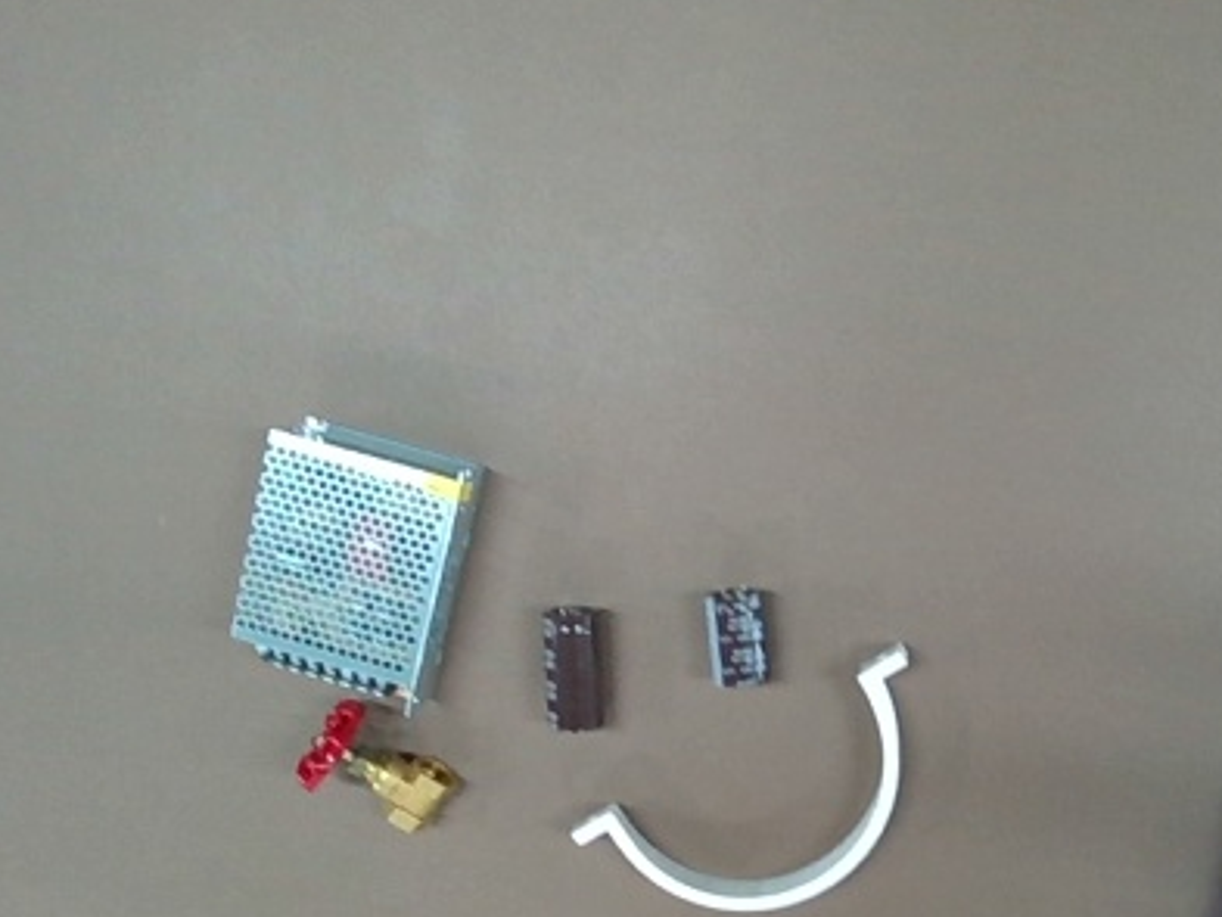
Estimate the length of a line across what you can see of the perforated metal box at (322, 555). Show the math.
Actual span ≈ 10.5 cm
Opposite edges: (249, 538), (455, 588)
Span in the image = sqrt((455 - 249)^2 + (588 - 538)^2) = 212 px
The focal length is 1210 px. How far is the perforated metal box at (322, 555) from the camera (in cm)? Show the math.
Distance = focal length * actual span / span in the image = 1210 * 10.5 / 212 = 59.9 cm
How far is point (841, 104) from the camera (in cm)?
58.5
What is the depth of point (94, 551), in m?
0.644
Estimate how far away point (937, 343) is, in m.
0.601
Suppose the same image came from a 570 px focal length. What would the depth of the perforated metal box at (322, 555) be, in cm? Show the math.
Distance = focal length * actual span / span in the image = 570 * 10.5 / 212 = 28.2 cm
